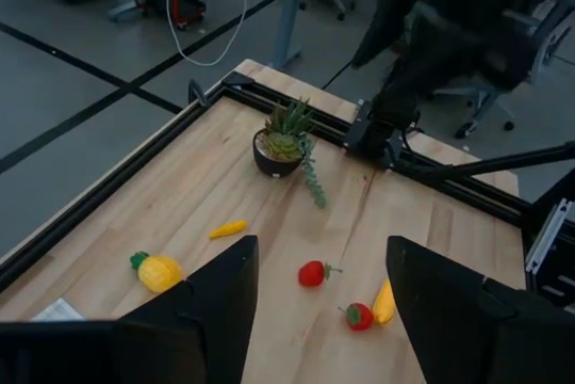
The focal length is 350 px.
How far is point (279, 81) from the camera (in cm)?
90.7
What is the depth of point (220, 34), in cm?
281.3
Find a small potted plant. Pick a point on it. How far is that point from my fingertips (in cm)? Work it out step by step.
Where the fingertips would meet: pixel (325, 255), depth ~ 11.0 cm
Small potted plant: pixel (282, 143), depth ~ 64.0 cm
Forward = object depth - fingertip depth = 64.0 - 11.0 = 53.0 cm
Right of the fingertips ~ -2.9 cm
Down from the fingertips ~ -11.5 cm
Total distance = sqrt(forward**2 + right**2 + down**2) = sqrt(53.0**2 + (-2.9)**2 + (-11.5)**2) = 54.3 cm
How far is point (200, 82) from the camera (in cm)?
232.3
